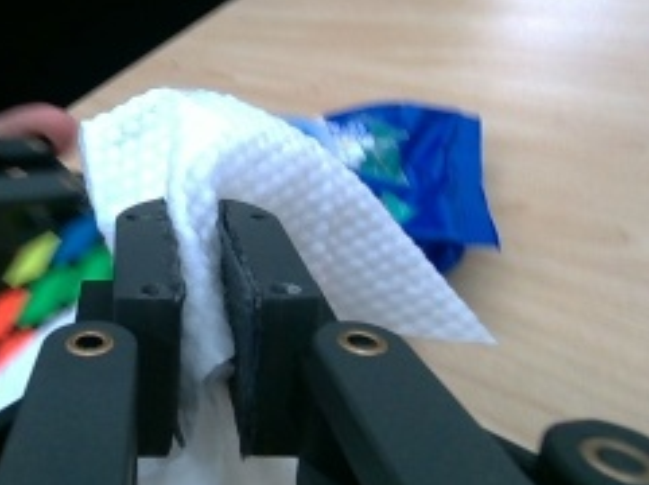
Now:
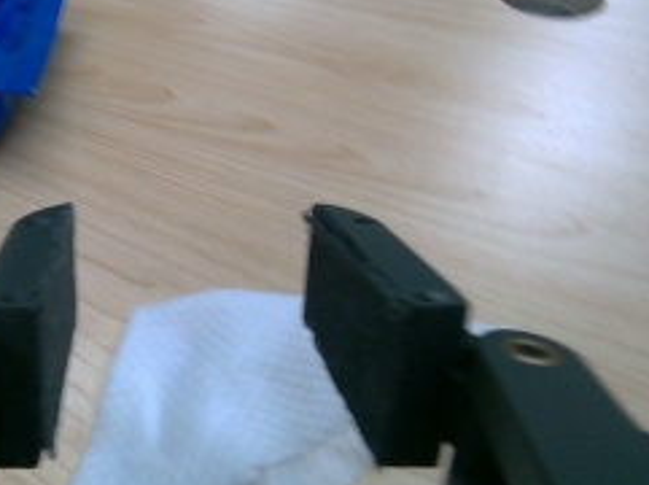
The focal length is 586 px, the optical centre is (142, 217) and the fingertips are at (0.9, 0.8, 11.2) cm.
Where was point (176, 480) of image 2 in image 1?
out of view
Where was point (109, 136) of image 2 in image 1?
[562, 281]
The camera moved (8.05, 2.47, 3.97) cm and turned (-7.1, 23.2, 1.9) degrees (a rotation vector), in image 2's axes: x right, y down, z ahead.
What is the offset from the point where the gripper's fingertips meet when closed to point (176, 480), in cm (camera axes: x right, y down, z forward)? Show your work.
In image 1: out of view, so can't triangulate
Estimated depth ~ 15.8 cm
Right of the camera = (x - centre x) * depth / focal length = (176 - 142) * 15.8 / 586 = 0.9 cm
Down from the camera = (y - centre y) * depth / focal length = (480 - 217) * 15.8 / 586 = 7.1 cm
From the fingertips = (right, down, depth) - fingertips = (0.9, 7.1, 15.8) - (0.9, 0.8, 11.2) = (0.0, 6.3, 4.6) cm
Would the fingertips close on that exact spot? no
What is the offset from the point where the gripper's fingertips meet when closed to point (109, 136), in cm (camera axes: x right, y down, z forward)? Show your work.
In image 1: (562, 281)
Lens distortion: small
Without the rotation = (562, 281) rotated by (7.1, -23.2, -1.9) degrees = (271, 195)
Disparity in x = 271 - 109 = 162 px
Pixels from centre = 271 - 142 = 129 px
Depth = (focal length * move right - pixels from centre * move ahead) / disparity = (586 * 8.05 - 129 * 3.97) / 162 = (4717.3 - 512.13) / 162 = 4205.17 / 162 = 26.0 cm
Right of the camera = (x - centre x) * depth / focal length = (109 - 142) * 26.0 / 586 = -1.5 cm
Down from the camera = (y - centre y) * depth / focal length = (136 - 217) * 26.0 / 586 = -3.6 cm
From the fingertips = (right, down, depth) - fingertips = (-1.5, -3.6, 26.0) - (0.9, 0.8, 11.2) = (-2.4, -4.4, 14.8) cm
Would the fingertips close on that exact spot? no
